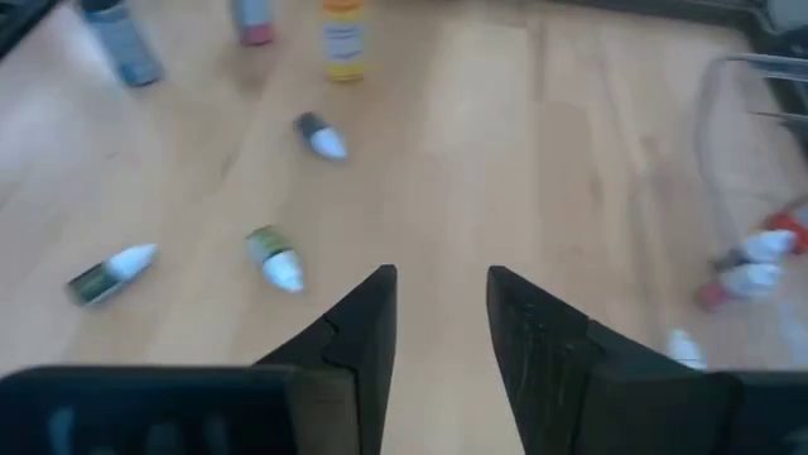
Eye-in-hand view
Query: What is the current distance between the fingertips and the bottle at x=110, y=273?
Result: 0.228 metres
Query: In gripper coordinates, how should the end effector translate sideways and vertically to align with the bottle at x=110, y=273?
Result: left by 0.185 metres / down by 0.055 metres
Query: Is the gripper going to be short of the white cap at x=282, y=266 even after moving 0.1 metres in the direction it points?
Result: yes
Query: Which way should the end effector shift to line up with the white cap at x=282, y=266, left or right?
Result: left
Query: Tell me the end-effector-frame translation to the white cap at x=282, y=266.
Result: left by 0.084 metres / down by 0.054 metres / forward by 0.130 metres
